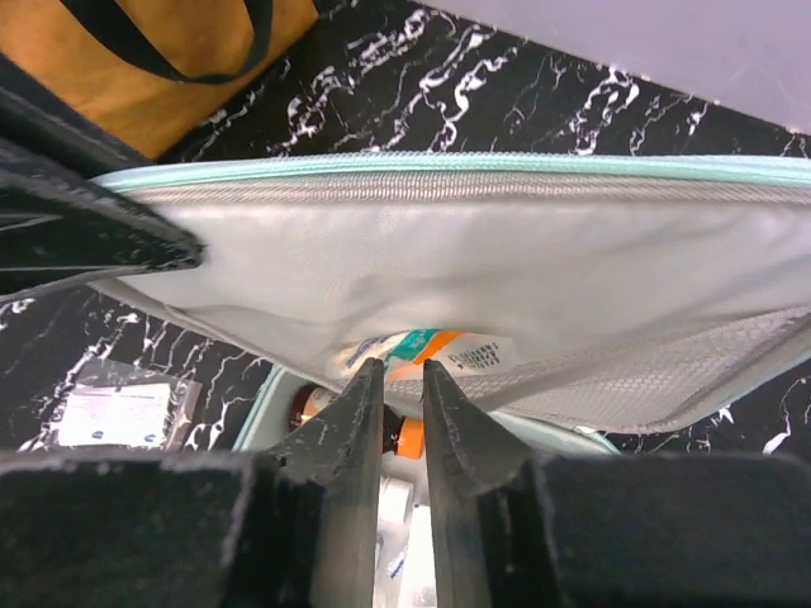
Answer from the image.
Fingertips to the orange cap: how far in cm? 22 cm
